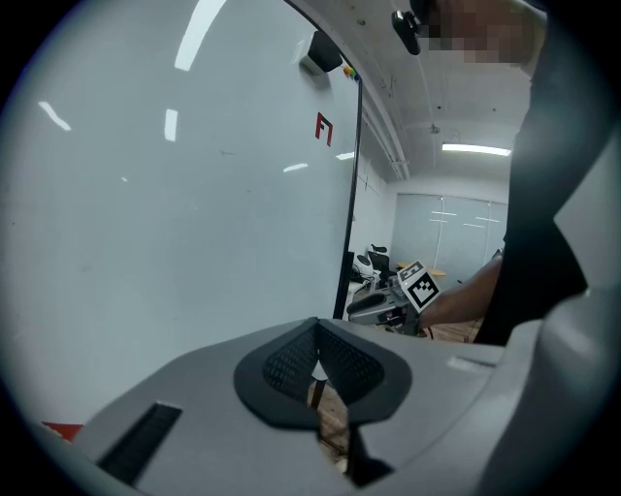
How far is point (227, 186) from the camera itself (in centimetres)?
14.3

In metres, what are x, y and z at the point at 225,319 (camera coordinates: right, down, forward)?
(-0.113, 0.094, 0.164)

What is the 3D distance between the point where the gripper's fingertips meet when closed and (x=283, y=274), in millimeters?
132

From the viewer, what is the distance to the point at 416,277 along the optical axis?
0.784 ft

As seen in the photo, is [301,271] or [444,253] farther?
[444,253]

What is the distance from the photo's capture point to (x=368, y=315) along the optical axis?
0.900 feet

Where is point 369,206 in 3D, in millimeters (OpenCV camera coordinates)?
(1051, -749, 2544)

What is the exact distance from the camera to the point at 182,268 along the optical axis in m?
0.121

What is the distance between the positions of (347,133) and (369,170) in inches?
100.82

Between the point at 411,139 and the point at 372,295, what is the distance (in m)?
3.593

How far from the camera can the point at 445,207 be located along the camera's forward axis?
7.894 feet

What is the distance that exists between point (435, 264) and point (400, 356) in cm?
365.8

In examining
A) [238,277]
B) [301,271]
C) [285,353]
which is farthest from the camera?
[301,271]

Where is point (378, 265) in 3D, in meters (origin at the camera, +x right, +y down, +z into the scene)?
(1.289, 0.360, 2.670)

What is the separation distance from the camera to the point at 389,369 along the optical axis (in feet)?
0.160

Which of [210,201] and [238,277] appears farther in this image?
[238,277]

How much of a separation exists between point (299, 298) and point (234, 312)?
125mm

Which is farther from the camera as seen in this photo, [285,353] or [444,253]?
[444,253]

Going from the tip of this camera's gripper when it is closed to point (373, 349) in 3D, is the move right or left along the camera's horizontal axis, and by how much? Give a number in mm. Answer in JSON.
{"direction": "right", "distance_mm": 24}

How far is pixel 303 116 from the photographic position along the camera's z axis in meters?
0.195

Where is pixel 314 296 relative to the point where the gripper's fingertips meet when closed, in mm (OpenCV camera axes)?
(-2, 54, 198)

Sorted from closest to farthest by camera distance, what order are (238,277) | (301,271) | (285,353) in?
(285,353)
(238,277)
(301,271)

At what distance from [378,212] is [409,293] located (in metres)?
3.084

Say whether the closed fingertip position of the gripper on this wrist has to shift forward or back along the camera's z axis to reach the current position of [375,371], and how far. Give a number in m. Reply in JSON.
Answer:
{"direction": "back", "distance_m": 0.056}

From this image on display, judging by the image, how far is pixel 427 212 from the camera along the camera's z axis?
2.679 meters

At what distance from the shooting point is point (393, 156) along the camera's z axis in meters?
2.160

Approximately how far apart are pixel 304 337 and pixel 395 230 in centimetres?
367.7
